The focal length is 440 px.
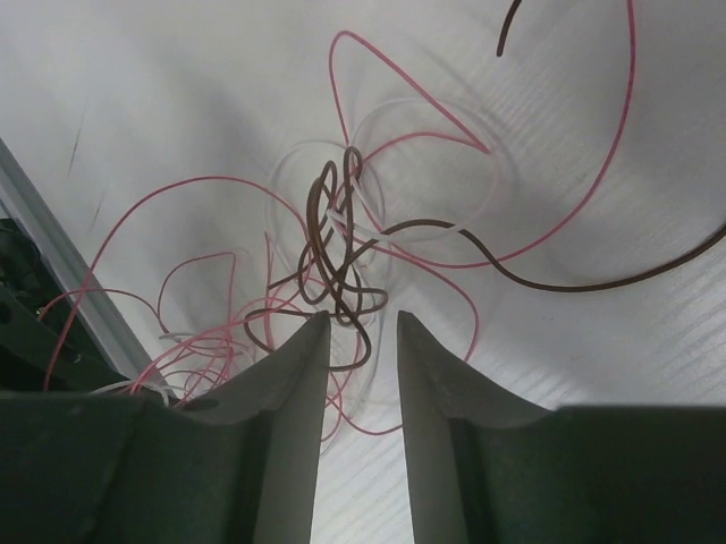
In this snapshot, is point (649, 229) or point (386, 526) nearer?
point (649, 229)

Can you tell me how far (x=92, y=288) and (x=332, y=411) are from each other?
214 millimetres

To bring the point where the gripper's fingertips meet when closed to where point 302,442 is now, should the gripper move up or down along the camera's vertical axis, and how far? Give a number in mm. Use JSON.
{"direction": "down", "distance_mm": 17}

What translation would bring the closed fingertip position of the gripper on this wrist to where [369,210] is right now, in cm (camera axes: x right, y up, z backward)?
(0.4, 4.4, -3.1)

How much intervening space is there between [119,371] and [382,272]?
0.234 m

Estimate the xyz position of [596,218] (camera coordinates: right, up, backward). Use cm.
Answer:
(7.4, 1.8, -13.8)

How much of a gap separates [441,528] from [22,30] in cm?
39.3

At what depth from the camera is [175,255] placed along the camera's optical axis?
0.832 ft

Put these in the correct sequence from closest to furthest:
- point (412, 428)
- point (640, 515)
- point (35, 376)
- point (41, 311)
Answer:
point (640, 515) → point (412, 428) → point (35, 376) → point (41, 311)

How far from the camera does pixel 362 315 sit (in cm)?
19.2

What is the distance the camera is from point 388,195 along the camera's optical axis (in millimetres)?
174

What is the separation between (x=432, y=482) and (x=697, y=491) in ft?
0.179

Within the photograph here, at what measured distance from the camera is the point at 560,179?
141mm

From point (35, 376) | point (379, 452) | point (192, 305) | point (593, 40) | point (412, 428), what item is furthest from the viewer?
point (35, 376)

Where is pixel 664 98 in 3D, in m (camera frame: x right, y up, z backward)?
(0.086, 0.050, -0.123)

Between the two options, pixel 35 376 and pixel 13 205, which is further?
pixel 13 205

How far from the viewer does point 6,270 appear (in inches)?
13.54

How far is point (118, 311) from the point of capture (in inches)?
11.81

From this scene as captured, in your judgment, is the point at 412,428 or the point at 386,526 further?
the point at 386,526

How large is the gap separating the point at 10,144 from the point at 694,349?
0.451 m

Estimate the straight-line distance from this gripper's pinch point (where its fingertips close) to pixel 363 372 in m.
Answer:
0.056

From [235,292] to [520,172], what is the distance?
154 mm

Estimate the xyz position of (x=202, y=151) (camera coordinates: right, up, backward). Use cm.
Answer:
(-8.2, 6.3, -22.5)

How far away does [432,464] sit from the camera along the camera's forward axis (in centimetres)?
7.6

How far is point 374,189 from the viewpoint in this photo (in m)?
0.177

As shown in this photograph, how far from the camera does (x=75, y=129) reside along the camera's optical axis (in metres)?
0.286

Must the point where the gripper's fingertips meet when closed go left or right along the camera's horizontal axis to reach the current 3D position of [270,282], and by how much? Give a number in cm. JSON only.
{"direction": "left", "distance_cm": 4.4}
